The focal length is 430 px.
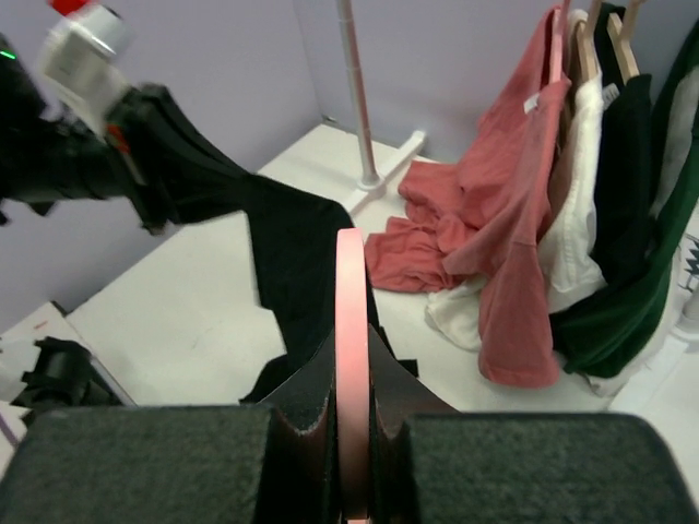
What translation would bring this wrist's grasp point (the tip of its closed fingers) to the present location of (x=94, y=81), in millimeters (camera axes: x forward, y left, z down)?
(112, 161, -134)

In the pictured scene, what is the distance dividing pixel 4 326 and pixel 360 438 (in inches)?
35.89

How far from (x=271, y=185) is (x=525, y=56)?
20.04 inches

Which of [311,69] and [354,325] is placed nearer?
[354,325]

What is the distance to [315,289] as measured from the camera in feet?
1.100

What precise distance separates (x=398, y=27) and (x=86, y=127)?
66.4 centimetres

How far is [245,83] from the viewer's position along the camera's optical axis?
0.913m

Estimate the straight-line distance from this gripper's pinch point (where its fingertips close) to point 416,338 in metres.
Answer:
0.495

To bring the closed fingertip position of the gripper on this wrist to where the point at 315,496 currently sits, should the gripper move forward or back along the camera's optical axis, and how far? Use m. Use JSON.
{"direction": "back", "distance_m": 0.090}

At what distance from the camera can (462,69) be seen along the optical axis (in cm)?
77.1

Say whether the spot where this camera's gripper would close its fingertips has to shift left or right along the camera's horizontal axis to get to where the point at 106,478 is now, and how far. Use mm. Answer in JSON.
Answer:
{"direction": "left", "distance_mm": 17}

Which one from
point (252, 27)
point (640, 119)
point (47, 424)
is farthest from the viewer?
point (252, 27)

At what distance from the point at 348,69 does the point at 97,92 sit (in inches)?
18.68

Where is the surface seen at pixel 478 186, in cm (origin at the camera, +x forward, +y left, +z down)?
(68.4, -19.2, -13.2)

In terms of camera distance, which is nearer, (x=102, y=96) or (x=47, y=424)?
(x=47, y=424)

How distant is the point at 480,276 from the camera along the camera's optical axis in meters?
0.603

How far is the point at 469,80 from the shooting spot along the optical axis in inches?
30.60

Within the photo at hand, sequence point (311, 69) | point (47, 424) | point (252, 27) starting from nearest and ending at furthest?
1. point (47, 424)
2. point (252, 27)
3. point (311, 69)

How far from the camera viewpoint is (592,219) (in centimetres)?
33.6

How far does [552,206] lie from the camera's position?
36.5 centimetres

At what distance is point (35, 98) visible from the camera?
30.3cm

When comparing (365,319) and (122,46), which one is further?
(122,46)

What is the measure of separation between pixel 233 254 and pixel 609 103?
64.4 cm

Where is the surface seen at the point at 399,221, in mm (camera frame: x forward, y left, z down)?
(755, -72, -83)

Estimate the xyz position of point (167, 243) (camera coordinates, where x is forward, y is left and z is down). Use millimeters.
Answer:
(863, 384, -50)

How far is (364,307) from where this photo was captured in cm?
10.2

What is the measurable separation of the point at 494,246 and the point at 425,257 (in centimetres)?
25.6
